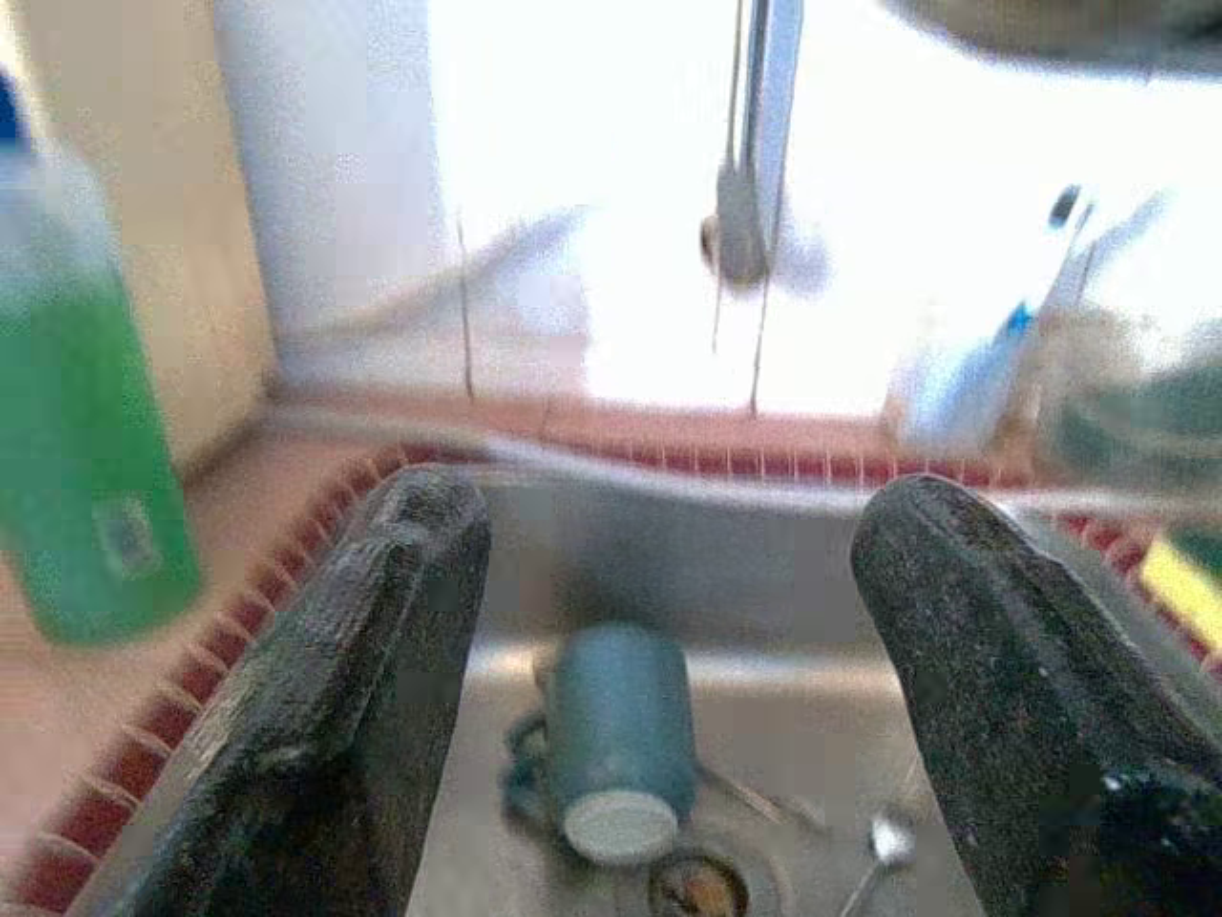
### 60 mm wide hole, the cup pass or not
No.

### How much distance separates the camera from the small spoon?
Approximately 399 mm.

